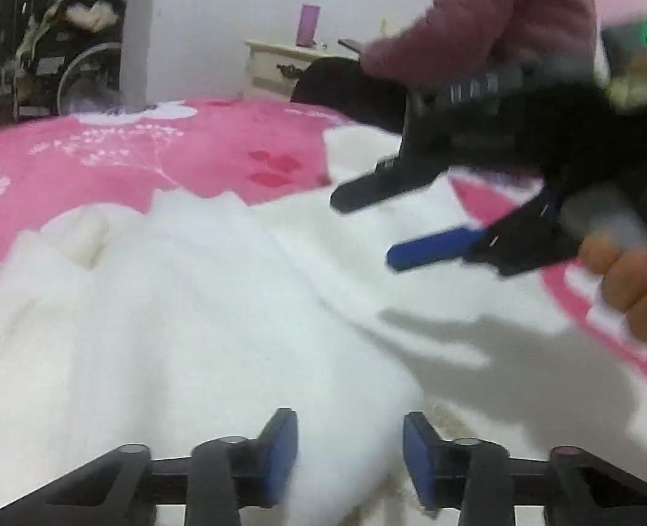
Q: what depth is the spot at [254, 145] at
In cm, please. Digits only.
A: 65
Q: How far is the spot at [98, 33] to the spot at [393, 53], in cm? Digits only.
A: 148
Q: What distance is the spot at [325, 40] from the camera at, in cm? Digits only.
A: 157
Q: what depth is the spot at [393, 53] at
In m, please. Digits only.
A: 0.74
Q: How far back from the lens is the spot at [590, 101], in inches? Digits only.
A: 6
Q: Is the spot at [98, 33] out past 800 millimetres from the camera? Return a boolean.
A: true
